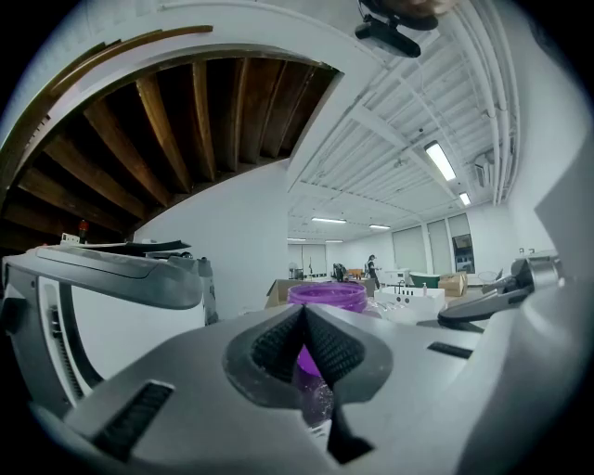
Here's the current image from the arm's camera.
Could you estimate how far pixel [220, 181] is from the camera in metres? No need to be exact. Answer in JSON. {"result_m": 1.4}
the camera and pixel [322, 196] more than 1.8 metres apart? Answer in JSON. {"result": true}
Distance between pixel [307, 144] and pixel [214, 203] please
Answer in metres. No need to be exact. Answer in JSON. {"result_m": 1.2}
What depth does the camera see pixel [408, 186] at in metres? No need to be exact. Answer in JSON. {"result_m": 2.6}
how far is it pixel [322, 196] to pixel [379, 137]
Answer in metres. No need to be exact. Answer in JSON. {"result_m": 1.6}
Of pixel [260, 214] and pixel [214, 203], which is a longer way from the camera? Answer in JSON. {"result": "pixel [260, 214]"}
Distance of pixel [307, 144] from the lens in metres? No need to be exact. Answer in JSON. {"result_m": 1.4}
i need the depth for pixel [379, 137]
Answer in metres. No need to be exact. Answer in JSON. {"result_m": 1.5}
